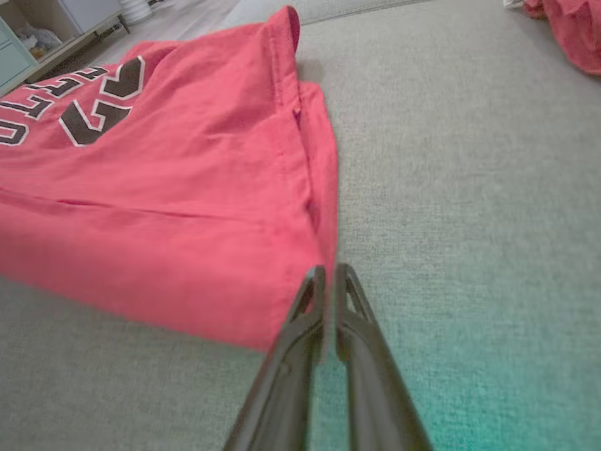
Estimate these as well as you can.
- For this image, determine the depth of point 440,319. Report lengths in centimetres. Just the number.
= 11
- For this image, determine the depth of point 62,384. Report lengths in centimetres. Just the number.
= 14
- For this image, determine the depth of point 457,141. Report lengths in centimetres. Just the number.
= 16
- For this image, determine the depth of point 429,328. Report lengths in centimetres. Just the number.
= 11
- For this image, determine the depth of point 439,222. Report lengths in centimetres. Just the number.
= 13
